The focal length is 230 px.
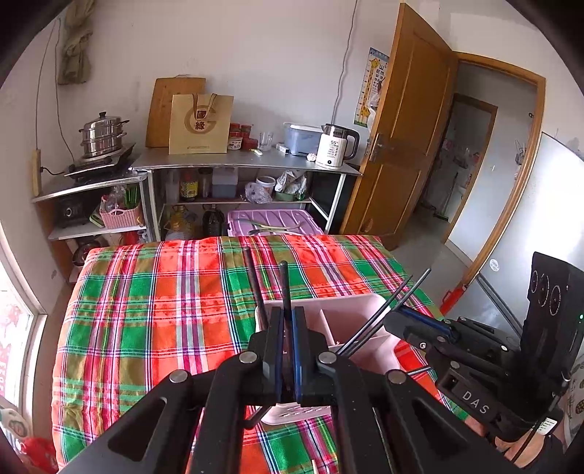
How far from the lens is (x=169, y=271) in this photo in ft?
1.267

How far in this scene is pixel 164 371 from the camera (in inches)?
9.55

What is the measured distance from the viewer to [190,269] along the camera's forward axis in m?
0.405

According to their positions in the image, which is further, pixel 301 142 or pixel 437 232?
pixel 437 232

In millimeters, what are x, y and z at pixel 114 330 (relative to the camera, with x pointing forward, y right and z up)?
(262, -279, -119)

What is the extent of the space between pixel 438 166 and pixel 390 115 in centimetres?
247.9

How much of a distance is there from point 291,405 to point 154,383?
0.194 m

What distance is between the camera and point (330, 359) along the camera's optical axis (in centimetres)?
7.7

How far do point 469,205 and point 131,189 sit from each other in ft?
10.461

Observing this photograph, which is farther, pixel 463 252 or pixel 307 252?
pixel 463 252

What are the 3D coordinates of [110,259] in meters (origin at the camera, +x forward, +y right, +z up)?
(0.367, -0.381, -0.009)

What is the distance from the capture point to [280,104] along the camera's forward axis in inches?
46.91

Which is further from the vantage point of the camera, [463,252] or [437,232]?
[437,232]

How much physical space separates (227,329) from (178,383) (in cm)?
27.8

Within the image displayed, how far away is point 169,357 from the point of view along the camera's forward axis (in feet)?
0.857

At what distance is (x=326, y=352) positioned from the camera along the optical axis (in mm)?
82

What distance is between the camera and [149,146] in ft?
3.337

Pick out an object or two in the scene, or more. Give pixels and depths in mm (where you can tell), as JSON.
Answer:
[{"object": "wooden door", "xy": [408, 127], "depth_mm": 1117}, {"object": "plaid tablecloth", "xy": [153, 309], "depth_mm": 316}, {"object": "paper bag", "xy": [200, 123], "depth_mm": 901}, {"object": "steamer pot", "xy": [103, 132]}, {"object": "pink divided utensil holder", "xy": [350, 309], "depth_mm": 246}, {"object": "white kettle", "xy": [333, 146], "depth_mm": 1036}]
